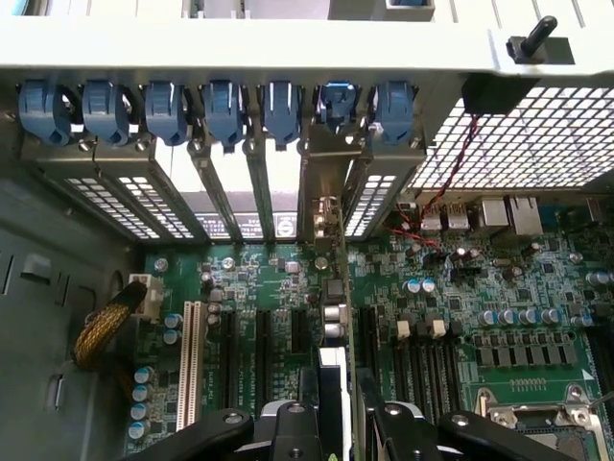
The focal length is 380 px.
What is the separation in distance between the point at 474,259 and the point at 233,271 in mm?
155

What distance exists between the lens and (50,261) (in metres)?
0.156

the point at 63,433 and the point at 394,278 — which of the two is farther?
the point at 394,278

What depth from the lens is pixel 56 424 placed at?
6.20 inches

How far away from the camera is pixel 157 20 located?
0.104 m

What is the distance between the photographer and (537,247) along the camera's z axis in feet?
0.801

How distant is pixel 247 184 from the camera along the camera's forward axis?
0.541 feet

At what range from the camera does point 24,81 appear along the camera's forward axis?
122 mm

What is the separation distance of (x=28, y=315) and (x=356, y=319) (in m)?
0.163

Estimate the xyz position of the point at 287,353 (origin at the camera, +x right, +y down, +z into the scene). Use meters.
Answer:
(-0.011, 0.070, 0.222)

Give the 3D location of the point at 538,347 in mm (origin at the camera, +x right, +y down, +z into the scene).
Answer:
(141, 68, 227)

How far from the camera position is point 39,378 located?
148 mm

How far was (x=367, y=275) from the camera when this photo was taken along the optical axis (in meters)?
0.240

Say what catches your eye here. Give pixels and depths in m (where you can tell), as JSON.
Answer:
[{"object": "blue retaining clips", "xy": [282, 106], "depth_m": 0.129}, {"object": "motherboard", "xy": [240, 279], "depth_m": 0.236}, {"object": "gpu", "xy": [335, 327]}]

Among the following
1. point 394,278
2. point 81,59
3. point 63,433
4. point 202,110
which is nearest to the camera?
point 81,59

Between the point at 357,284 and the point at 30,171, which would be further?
the point at 357,284

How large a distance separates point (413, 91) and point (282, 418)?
0.113 metres

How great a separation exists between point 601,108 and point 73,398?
25.6 centimetres
